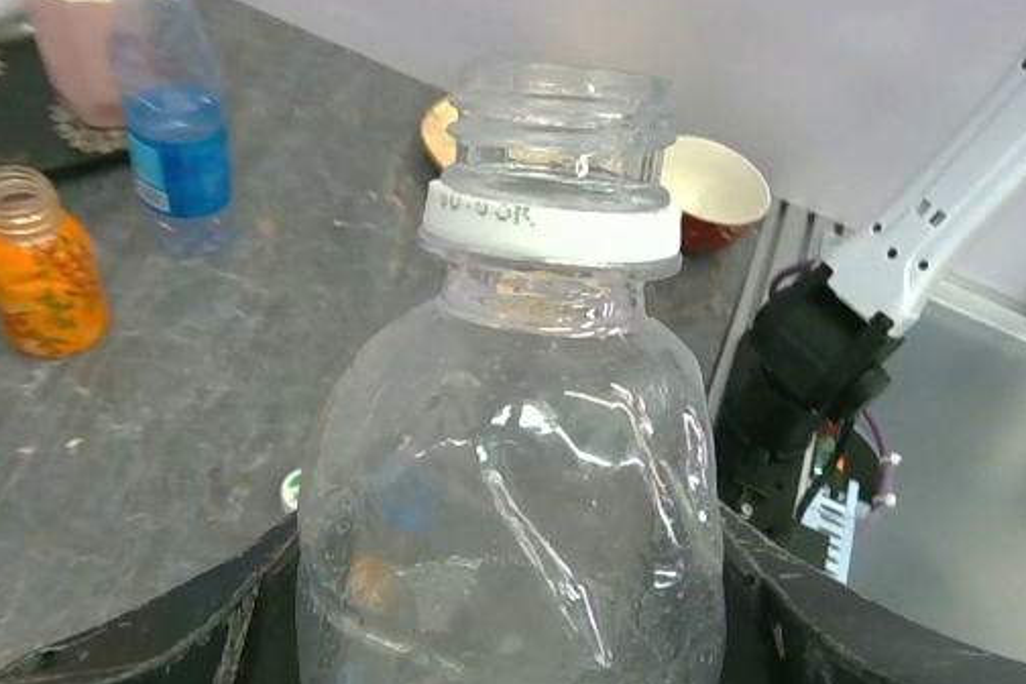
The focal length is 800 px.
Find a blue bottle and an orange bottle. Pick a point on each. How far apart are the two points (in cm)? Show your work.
Blue bottle: at (172, 96), depth ≈ 48.4 cm
Orange bottle: at (39, 263), depth ≈ 45.5 cm
Difference across the image ≈ 12.5 cm
Depth difference = 48.4 − 45.5 = 2.9 cm
Total distance = √(difference across the image² + depth difference²) = √(12.5² + 2.9²) = 12.8 cm
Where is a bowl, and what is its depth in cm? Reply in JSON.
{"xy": [727, 188], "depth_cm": 72.0}
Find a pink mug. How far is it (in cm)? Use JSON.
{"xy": [76, 25], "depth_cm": 55.4}
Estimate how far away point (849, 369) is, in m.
0.48
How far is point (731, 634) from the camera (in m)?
0.11
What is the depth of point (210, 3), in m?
0.80
